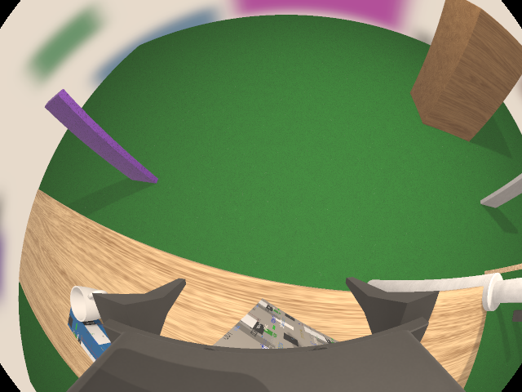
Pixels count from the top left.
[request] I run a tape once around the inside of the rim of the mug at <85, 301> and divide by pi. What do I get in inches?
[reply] 2.8
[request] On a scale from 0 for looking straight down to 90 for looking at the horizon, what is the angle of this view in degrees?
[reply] 24
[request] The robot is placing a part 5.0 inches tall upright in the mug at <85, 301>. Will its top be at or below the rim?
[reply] No
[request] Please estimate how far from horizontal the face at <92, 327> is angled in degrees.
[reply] 89
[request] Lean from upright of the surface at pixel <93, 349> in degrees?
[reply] 90
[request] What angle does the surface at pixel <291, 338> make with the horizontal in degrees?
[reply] 90
